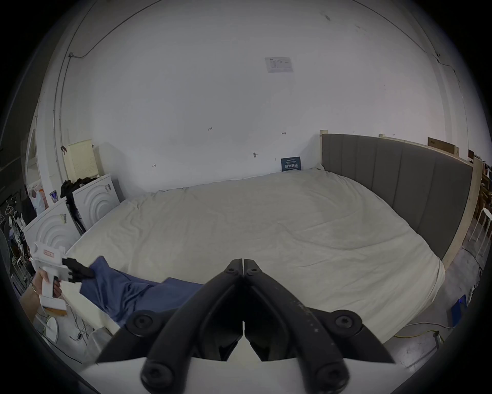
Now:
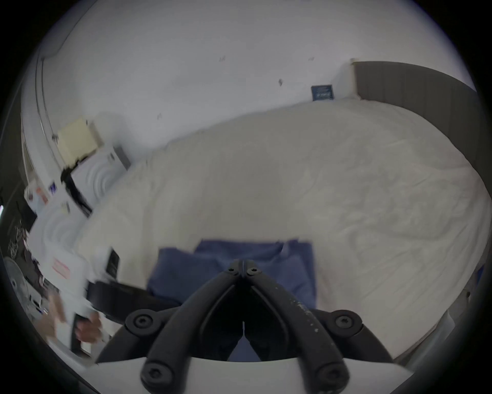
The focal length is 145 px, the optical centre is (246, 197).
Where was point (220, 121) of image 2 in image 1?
[202, 181]
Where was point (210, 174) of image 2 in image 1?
[178, 238]
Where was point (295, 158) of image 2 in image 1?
[228, 238]
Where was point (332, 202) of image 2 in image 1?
hidden
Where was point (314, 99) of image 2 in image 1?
[283, 170]
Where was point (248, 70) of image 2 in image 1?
[230, 142]
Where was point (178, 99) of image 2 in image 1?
[171, 155]
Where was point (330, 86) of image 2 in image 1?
[298, 158]
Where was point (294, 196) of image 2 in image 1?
[215, 264]
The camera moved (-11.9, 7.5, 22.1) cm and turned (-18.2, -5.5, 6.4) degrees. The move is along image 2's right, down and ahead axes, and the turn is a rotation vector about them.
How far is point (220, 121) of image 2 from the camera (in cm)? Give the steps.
In image 1: (202, 181)
Lens distortion: too large to triangulate
Depth by eye ≈ 100.1 cm
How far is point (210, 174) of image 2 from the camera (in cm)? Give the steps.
In image 1: (178, 238)
Lens distortion: too large to triangulate
Depth by eye ≈ 37.4 cm
